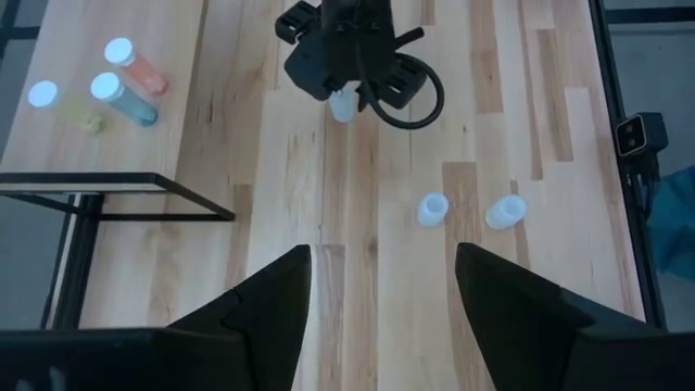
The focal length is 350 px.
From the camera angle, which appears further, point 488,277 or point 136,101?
point 136,101

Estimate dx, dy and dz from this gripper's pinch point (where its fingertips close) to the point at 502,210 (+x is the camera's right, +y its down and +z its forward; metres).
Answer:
(0.166, -0.006, 0.298)

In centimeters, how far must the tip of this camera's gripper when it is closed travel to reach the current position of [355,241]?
36.4

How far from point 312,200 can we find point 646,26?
1726 millimetres

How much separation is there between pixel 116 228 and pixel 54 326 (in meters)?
0.144

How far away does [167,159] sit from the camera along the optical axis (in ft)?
1.181

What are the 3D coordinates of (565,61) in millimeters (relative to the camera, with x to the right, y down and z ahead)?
(316, -204, 514)

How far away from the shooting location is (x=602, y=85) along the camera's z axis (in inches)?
19.67

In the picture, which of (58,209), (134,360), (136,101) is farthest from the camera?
(58,209)

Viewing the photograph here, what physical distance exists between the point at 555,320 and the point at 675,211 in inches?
56.14

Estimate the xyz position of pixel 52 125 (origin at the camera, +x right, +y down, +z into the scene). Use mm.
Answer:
(-325, -81, 379)

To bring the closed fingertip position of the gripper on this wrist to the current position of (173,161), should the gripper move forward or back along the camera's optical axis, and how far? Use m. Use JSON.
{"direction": "forward", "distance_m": 0.249}

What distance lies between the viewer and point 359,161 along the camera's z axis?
500 millimetres

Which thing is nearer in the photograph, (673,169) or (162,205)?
(162,205)

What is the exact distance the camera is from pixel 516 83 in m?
0.511

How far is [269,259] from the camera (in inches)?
18.68

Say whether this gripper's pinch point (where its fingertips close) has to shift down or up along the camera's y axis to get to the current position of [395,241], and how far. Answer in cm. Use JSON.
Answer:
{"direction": "down", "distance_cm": 3.7}

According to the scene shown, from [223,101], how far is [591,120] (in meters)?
0.538

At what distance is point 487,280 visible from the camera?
0.086 metres

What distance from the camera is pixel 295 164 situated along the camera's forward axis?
0.506 m

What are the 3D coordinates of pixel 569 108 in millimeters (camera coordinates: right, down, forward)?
(310, -129, 494)

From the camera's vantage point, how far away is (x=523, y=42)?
0.527m

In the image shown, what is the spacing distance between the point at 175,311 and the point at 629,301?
22.70 inches

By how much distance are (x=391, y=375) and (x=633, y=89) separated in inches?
60.69

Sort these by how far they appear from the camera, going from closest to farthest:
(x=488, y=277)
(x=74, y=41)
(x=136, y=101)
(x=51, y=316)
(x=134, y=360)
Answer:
1. (x=134, y=360)
2. (x=488, y=277)
3. (x=136, y=101)
4. (x=74, y=41)
5. (x=51, y=316)

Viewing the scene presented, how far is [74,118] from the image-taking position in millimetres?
352

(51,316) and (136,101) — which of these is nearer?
(136,101)
